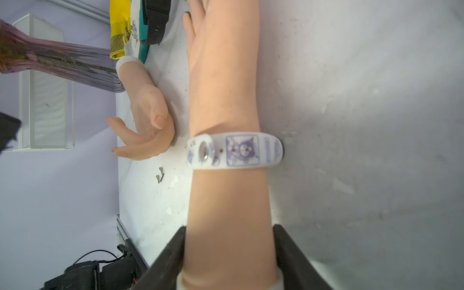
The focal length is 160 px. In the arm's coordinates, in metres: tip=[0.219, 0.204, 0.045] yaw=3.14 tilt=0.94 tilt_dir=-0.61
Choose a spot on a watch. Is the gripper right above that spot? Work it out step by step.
Watch: pixel (235, 151)
Spot straight below the gripper: (265, 217)
Gap right in the picture ≈ 0.015 m (as if seen from straight overhead; perspective puts the point's pixel left of the landing spot)
Gap up in the picture ≈ 0.046 m
Picture right, in the arm's axes = (cos(yaw), sin(yaw)) = (cos(3.14), sin(3.14)) = (-1.000, 0.002)
Picture up, in the arm's axes = (-sin(yaw), cos(yaw)) = (-0.002, -1.000)
Move = gap right × picture right + gap up × picture up = 0.015 × (-1.000, 0.002) + 0.046 × (-0.002, -1.000) = (-0.015, -0.046) m
New position = tip + move = (0.219, 0.204) + (-0.015, -0.046) = (0.204, 0.158) m
Length of the move = √((-0.015)² + (-0.046)²) = 0.048 m
Lined up (within 0.02 m)? 0.048 ≥ 0.02, so no
